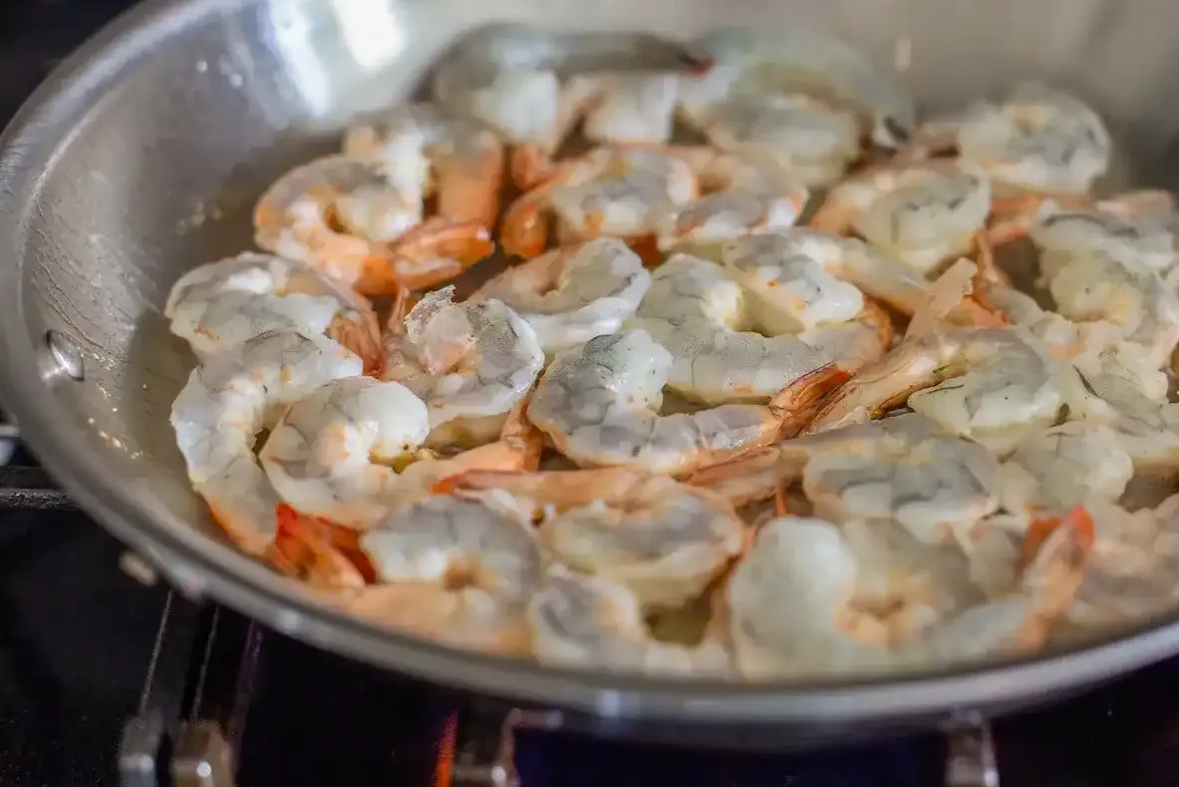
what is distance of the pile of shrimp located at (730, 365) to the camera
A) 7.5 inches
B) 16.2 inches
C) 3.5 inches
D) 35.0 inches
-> B
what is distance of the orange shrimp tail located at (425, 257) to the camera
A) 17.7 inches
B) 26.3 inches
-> A
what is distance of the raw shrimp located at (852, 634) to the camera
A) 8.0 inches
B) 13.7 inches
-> B
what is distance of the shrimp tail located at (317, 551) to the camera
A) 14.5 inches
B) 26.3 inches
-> A
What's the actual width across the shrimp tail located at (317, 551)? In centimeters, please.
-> 1.1 centimeters
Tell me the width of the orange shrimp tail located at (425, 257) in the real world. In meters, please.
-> 0.013 meters
